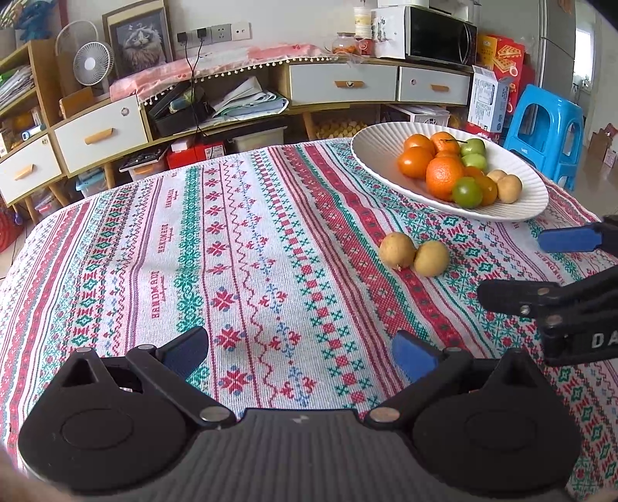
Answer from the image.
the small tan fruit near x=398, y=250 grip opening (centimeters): 2.5
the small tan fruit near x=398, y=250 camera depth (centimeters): 18.3
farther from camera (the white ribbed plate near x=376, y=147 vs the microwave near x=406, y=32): microwave
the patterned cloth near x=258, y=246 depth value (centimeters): 21.5
